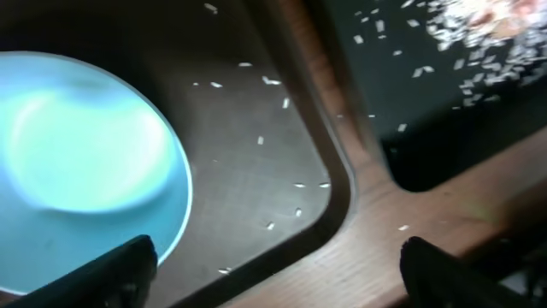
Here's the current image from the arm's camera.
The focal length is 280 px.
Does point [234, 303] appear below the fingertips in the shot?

Yes.

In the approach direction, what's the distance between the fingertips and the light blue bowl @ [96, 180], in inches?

About 3.0 inches.

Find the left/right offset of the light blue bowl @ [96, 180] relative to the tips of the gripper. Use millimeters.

111 millimeters left.

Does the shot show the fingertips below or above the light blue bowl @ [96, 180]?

Below.

